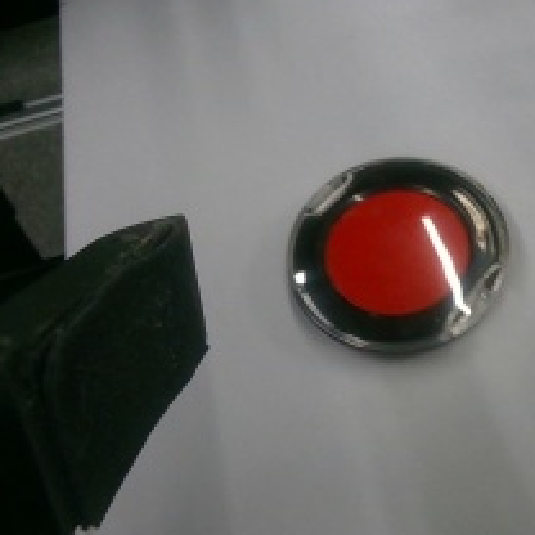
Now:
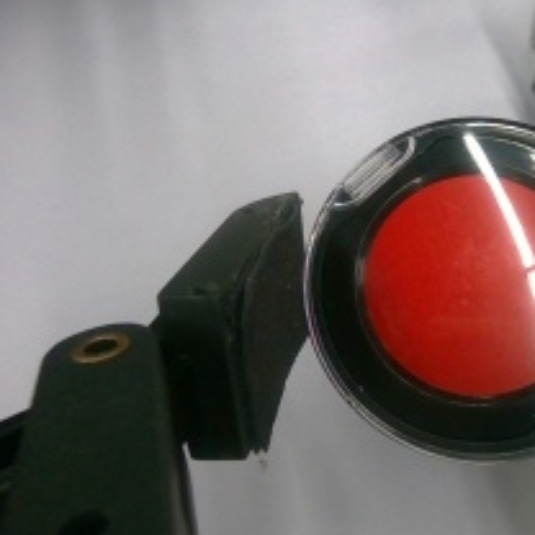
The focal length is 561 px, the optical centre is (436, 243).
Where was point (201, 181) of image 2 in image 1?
[277, 121]
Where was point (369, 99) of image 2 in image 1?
[426, 49]
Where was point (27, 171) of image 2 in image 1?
[118, 120]
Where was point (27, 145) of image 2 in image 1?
[117, 99]
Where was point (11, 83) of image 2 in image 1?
[101, 51]
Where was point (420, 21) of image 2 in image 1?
out of view
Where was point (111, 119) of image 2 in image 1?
[192, 76]
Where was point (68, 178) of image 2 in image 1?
[156, 124]
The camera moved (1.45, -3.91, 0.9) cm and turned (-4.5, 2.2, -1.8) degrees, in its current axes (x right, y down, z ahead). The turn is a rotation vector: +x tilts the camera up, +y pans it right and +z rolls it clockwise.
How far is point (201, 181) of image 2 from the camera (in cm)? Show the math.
In image 1: (277, 121)
Lens distortion: small
Without the rotation = (277, 121) rotated by (4.5, -2.2, 1.8) degrees = (255, 67)
Disparity in y = 67 − 181 = -114 px
Pixels from centre = 67 − 243 = -176 px
Depth = (focal length × move down − pixels from centre × move ahead) / disparity = (561 × (-3.91) − (-176) × 0.9) / (-114) = (-2193.51 − (-158.4)) / (-114) = -2035.11 / (-114) = 17.9 cm
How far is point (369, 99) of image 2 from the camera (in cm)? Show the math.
In image 1: (426, 49)
Lens distortion: small
Without the rotation = (426, 49) rotated by (4.5, -2.2, 1.8) degrees = (411, -3)
Disparity in y = -3 − 99 = -102 px
Pixels from centre = -3 − 243 = -246 px
Depth = (focal length × move down − pixels from centre × move ahead) / disparity = (561 × (-3.91) − (-246) × 0.9) / (-102) = (-2193.51 − (-221.4)) / (-102) = -1972.11 / (-102) = 19.3 cm
